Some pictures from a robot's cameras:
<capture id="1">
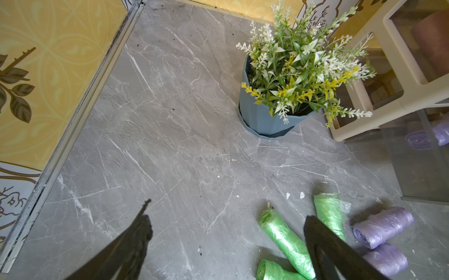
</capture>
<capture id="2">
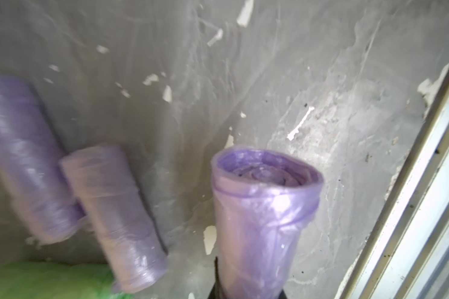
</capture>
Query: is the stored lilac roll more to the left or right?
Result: left
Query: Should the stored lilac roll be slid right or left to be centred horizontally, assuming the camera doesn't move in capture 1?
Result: left
